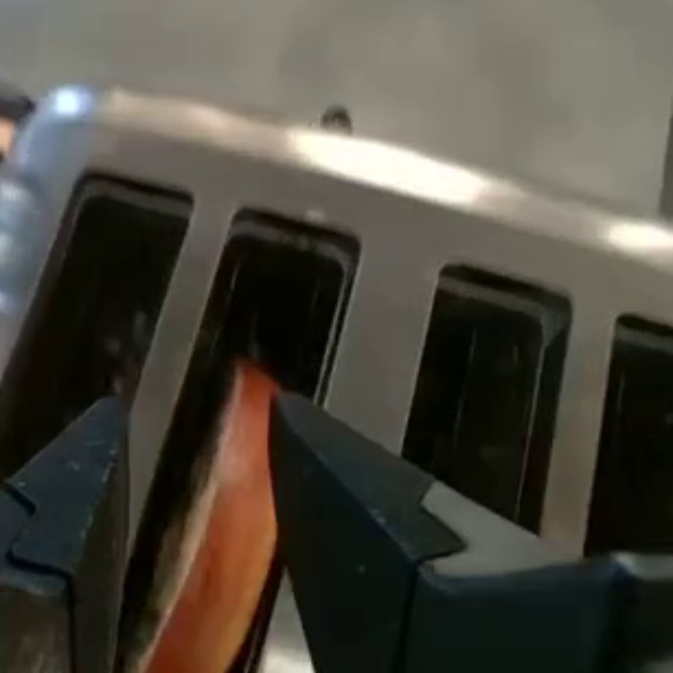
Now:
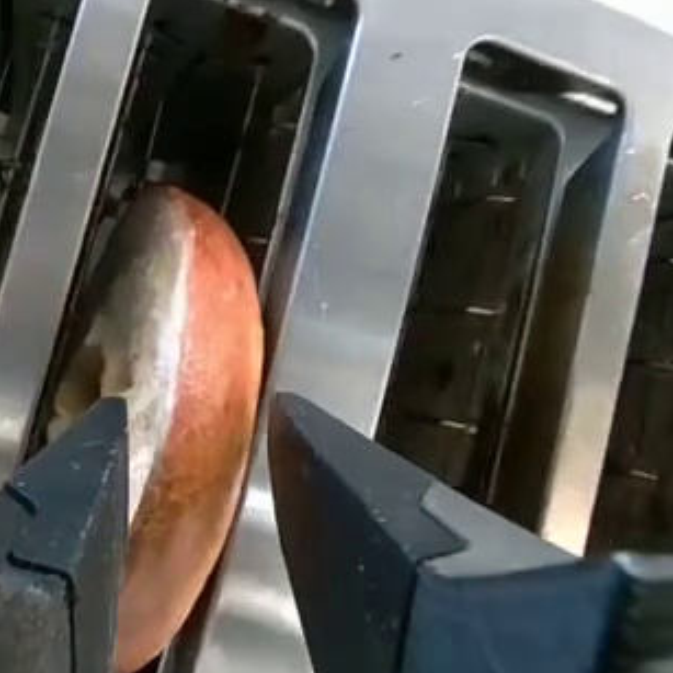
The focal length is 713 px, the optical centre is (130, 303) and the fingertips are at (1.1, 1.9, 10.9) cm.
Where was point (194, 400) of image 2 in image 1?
[229, 485]
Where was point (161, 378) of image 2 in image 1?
[221, 479]
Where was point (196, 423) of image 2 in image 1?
[231, 501]
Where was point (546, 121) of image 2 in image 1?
[527, 314]
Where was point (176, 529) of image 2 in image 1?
[219, 590]
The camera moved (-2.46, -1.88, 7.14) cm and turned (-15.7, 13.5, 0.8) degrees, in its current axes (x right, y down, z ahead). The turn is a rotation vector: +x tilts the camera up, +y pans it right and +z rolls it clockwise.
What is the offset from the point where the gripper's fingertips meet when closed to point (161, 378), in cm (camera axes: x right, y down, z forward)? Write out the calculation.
Match in image 1: (221, 479)
Lens distortion: small
Corrected for the turn = (221, 479) rotated by (15.7, -13.5, -0.8) degrees = (52, 279)
Parallax in x = 52 − 161 = -109 px
Pixels from centre = 52 − 130 = -78 px
Depth = (focal length × move right − pixels from centre × move ahead) / parallax = (713 × (-2.46) − (-78) × 7.14) / (-109) = (-1753.98 − (-556.92)) / (-109) = -1197.06 / (-109) = 11.0 cm
Right of the camera = (x − centre x) × depth / focal length = (161 − 130) × 11.0 / 713 = 0.5 cm
Down from the camera = (y − centre y) × depth / focal length = (378 − 303) × 11.0 / 713 = 1.2 cm
From the fingertips = (right, down, depth) − fingertips = (0.5, 1.2, 11.0) − (1.1, 1.9, 10.9) = (-0.6, -0.7, 0.1) cm
Between the fingers? yes
